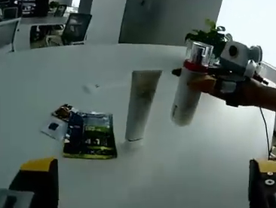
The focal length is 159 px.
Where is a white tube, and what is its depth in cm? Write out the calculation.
Position in the image: (141, 104)
Endpoints: (129, 101), (150, 107)
Span in the image = sqrt((150 - 129)^2 + (107 - 101)^2) = 22 px
Real span: about 4.1 cm
Distance = focal length * real span / span in the image = 159 * 4.1 / 22 = 29.6 cm
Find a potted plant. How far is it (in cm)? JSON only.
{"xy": [207, 34], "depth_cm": 102.9}
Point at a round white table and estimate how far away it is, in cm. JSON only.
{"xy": [212, 166], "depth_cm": 33.7}
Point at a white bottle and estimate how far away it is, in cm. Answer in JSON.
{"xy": [185, 97], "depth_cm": 28.5}
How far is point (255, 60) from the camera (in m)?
0.276
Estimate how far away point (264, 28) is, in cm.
186.9
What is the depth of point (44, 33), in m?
2.558
